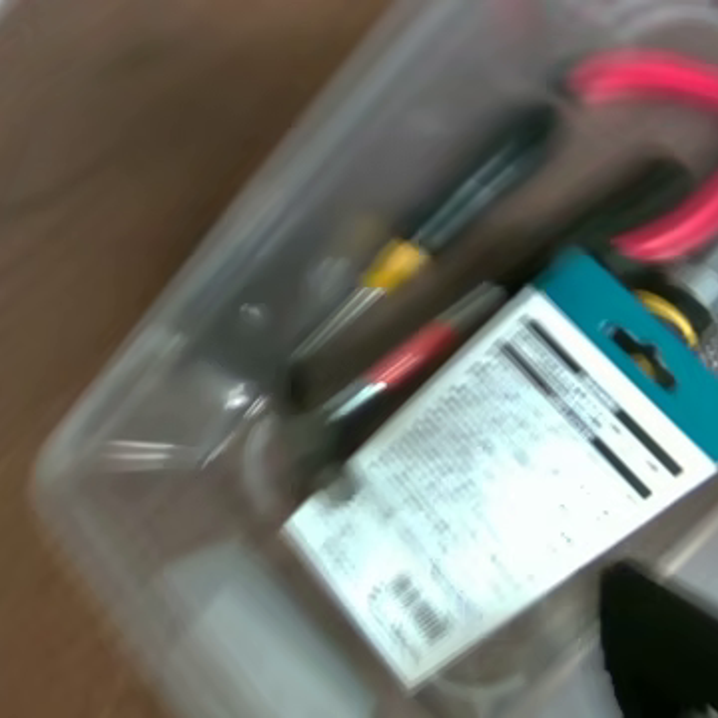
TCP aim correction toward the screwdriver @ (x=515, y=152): 9.1 centimeters to the right, 3.1 centimeters up
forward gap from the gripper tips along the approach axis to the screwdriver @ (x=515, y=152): 20.8 centimeters
